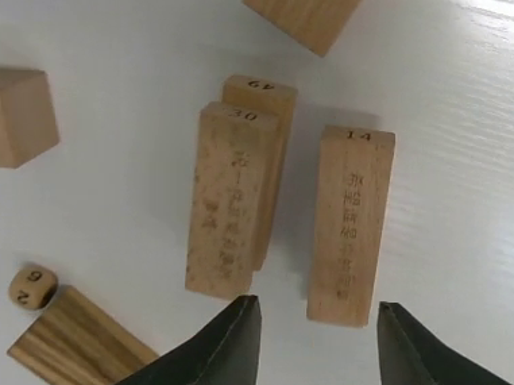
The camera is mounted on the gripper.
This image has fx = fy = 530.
Is the claw hovering to the right of the wood block tower?
=> Yes
Direction to move the striped block at column 81, row 342 so it's aligned with the gripper (right/left, image frame)?
=> Right
Toward the striped block at column 81, row 342 in the image: is the wood block tower moved up or down?
=> Down
Is advancing the gripper 5in enough to take its fingertips past the wood block tower?
=> Yes
